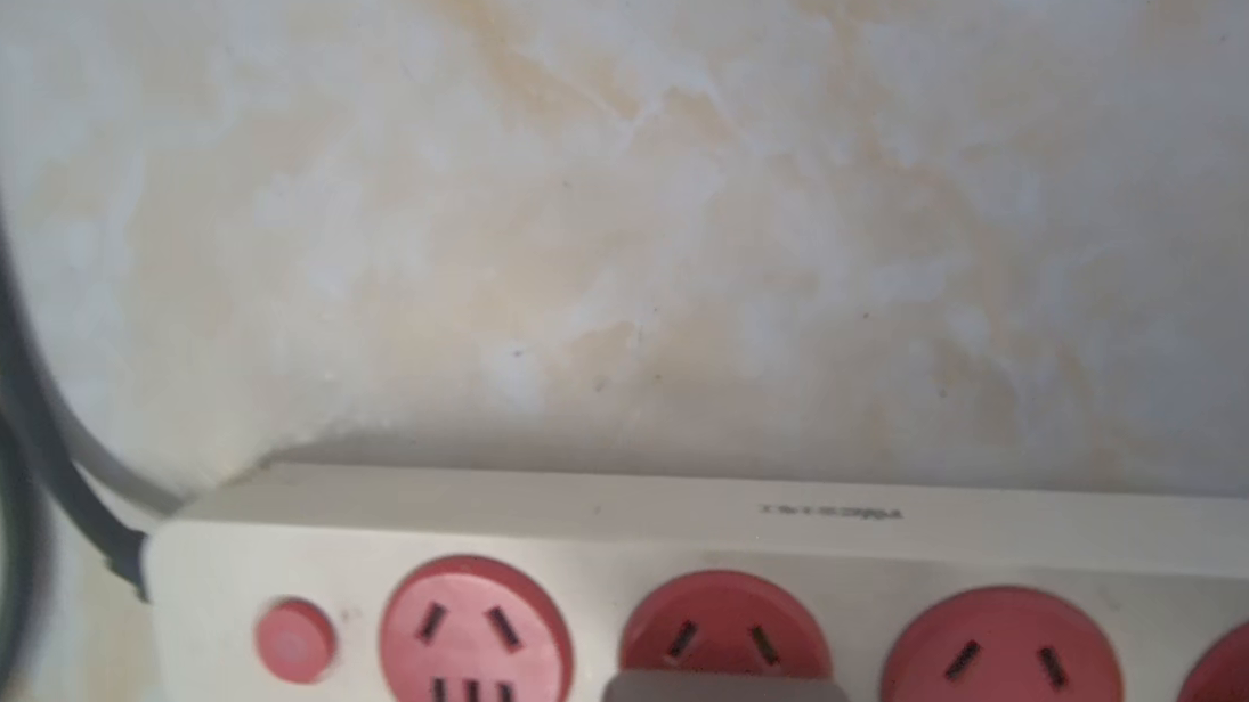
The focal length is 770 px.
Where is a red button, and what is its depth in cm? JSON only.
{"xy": [293, 635], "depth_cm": 14.8}
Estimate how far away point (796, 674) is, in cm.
13.2
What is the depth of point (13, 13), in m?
0.165
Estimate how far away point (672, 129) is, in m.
0.148
